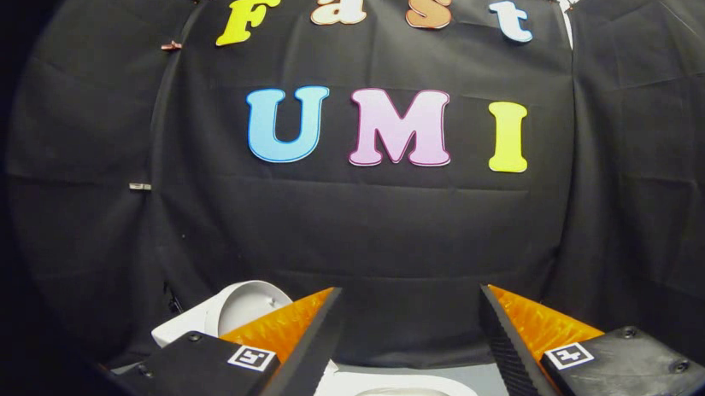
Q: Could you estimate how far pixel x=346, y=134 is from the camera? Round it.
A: 97 centimetres
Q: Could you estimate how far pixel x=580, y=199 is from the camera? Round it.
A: 80 centimetres
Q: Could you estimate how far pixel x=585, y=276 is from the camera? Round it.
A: 75 centimetres
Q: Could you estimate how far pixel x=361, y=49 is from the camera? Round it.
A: 97 centimetres
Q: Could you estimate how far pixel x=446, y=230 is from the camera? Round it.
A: 93 centimetres
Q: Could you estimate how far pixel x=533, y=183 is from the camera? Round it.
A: 88 centimetres
